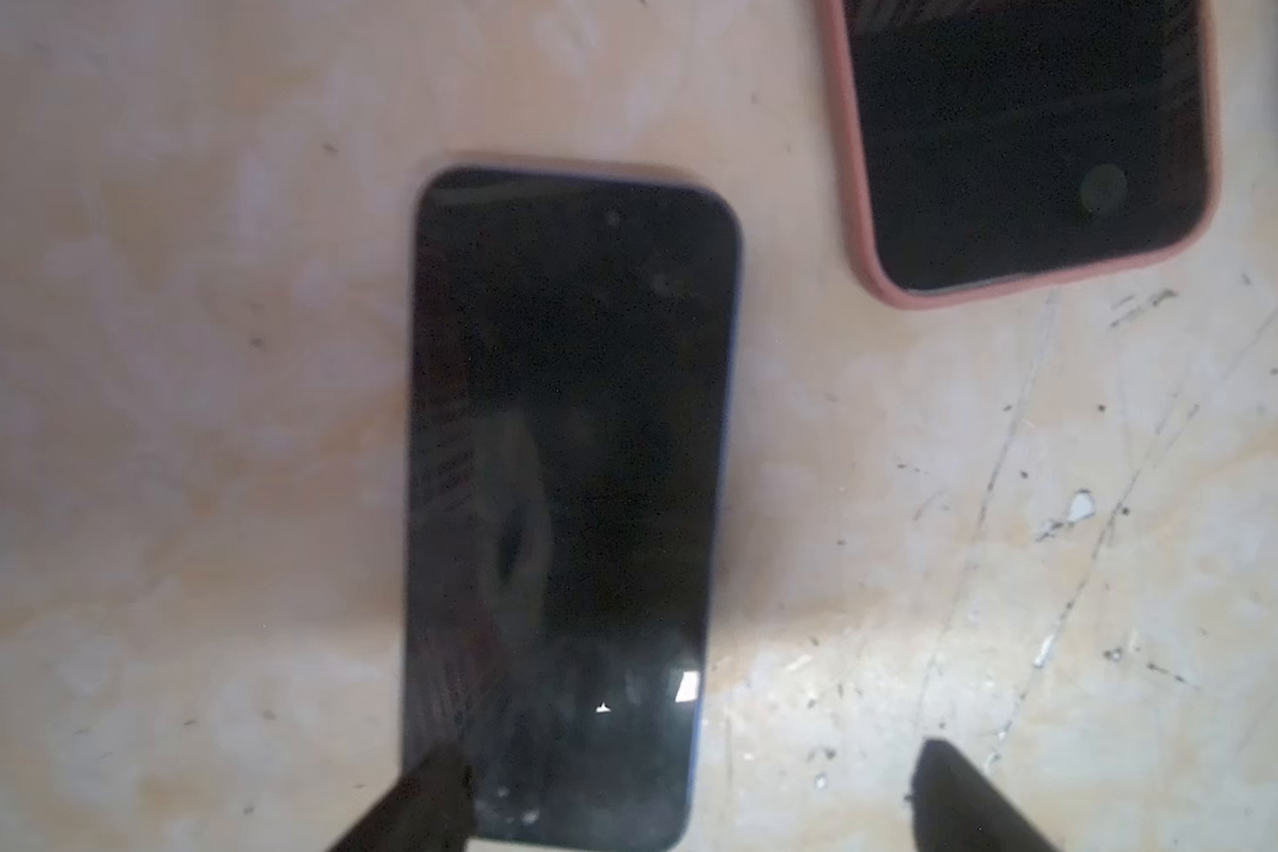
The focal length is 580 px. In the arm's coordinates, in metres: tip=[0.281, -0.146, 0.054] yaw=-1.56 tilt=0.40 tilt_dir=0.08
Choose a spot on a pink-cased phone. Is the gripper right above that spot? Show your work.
Pink-cased phone: pixel (989, 37)
Where the gripper would land: (689, 665)
Gap right in the image ≈ 0.060 m
Gap up in the image ≈ 0.126 m
Image right, in the arm's axes = (cos(yaw), sin(yaw)) = (cos(-1.56), sin(-1.56)) = (0.011, -1.000)
Image up, in the arm's axes = (-sin(yaw), cos(yaw)) = (1.000, 0.011)
Move = gap right · image right + gap up · image up = 0.060 · (0.011, -1.000) + 0.126 · (1.000, 0.011) = (0.127, -0.059) m
Goal = tip + move = (0.281, -0.146) + (0.127, -0.059) = (0.408, -0.205) m
Length of the move = √(0.127² + (-0.059)²) = 0.140 m
Lined up (within 0.02 m)? 0.140 ≥ 0.02, so no
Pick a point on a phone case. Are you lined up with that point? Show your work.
Phone case: pixel (846, 95)
Where the gripper would land: (689, 665)
Gap right in the image ≈ 0.032 m
Gap up in the image ≈ 0.117 m
Image right, in the arm's axes = (cos(yaw), sin(yaw)) = (cos(-1.56), sin(-1.56)) = (0.011, -1.000)
Image up, in the arm's axes = (-sin(yaw), cos(yaw)) = (1.000, 0.011)
Move = gap right · image right + gap up · image up = 0.032 · (0.011, -1.000) + 0.117 · (1.000, 0.011) = (0.117, -0.031) m
Goal = tip + move = (0.281, -0.146) + (0.117, -0.031) = (0.398, -0.177) m
Length of the move = √(0.117² + (-0.031)²) = 0.121 m
Lined up (within 0.02 m)? 0.121 ≥ 0.02, so no
